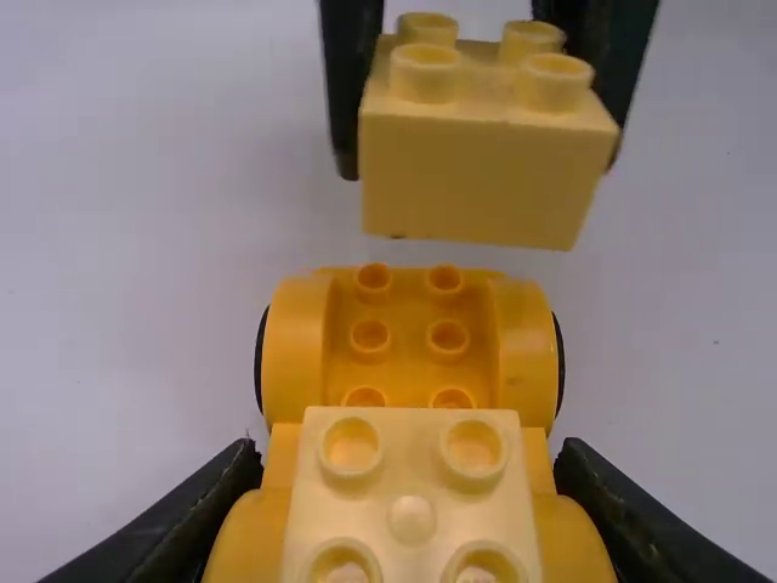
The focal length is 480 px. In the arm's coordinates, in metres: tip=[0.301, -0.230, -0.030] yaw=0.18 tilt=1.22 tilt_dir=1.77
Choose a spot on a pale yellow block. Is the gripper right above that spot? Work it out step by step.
Pale yellow block: pixel (412, 509)
Going straight down, the gripper lands at: (401, 468)
Offset right in the picture ≈ 0.003 m
Offset up in the picture ≈ -0.020 m
Picture right, in the arm's axes = (cos(yaw), sin(yaw)) = (cos(0.18), sin(0.18)) = (0.984, 0.179)
Picture up, in the arm's axes = (-sin(yaw), cos(yaw)) = (-0.179, 0.984)
Move = offset right × picture right + offset up × picture up = 0.003 × (0.984, 0.179) + (-0.020) × (-0.179, 0.984) = (0.007, -0.019) m
Goal = tip + move = (0.301, -0.230) + (0.007, -0.019) = (0.308, -0.249) m
Length of the move = √(0.007² + (-0.019)²) = 0.02025 m
Lined up (within 0.02 m)? 0.02025 ≥ 0.02, so no
